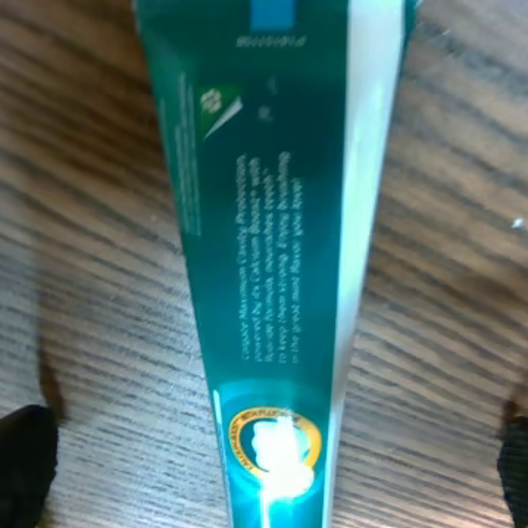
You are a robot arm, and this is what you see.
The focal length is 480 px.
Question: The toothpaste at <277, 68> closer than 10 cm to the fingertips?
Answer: yes

